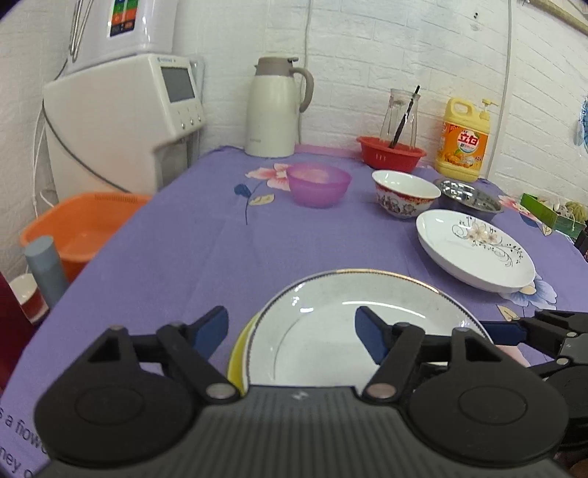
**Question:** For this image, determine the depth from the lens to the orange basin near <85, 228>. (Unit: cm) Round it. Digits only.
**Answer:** 57

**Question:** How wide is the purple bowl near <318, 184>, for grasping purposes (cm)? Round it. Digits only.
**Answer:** 9

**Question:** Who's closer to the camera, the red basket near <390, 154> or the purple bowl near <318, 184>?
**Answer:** purple bowl

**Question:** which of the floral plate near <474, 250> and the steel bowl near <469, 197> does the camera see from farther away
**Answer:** steel bowl

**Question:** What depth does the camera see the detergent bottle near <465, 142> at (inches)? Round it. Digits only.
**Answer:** 25

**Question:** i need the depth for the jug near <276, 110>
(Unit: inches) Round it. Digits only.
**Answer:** 23

